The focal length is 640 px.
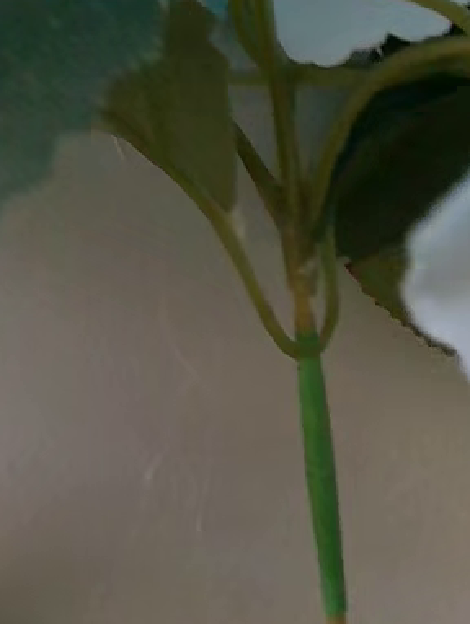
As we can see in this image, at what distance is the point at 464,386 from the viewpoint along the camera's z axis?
0.451ft

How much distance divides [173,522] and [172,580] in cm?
1.1

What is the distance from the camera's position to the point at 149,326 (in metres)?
0.116

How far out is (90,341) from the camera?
0.112 m

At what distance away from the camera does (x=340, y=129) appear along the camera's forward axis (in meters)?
0.119

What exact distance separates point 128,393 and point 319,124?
2.37 inches

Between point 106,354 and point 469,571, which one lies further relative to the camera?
point 469,571

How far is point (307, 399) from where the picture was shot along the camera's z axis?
126mm

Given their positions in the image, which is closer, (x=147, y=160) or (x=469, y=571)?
(x=147, y=160)

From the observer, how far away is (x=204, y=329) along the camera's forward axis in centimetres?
11.9

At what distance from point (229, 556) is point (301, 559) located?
15mm

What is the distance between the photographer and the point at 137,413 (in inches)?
4.54

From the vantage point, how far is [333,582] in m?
0.129

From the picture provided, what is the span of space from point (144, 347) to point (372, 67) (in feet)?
0.219

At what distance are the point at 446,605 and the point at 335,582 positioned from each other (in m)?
0.029

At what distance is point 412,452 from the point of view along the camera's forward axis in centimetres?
13.4

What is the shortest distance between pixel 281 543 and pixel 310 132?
7.9cm

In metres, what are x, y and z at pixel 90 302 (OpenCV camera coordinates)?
(-0.025, -0.002, 0.112)

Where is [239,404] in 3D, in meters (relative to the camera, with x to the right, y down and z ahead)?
(0.001, 0.018, 0.121)

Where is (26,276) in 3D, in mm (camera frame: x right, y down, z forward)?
(-35, -6, 108)
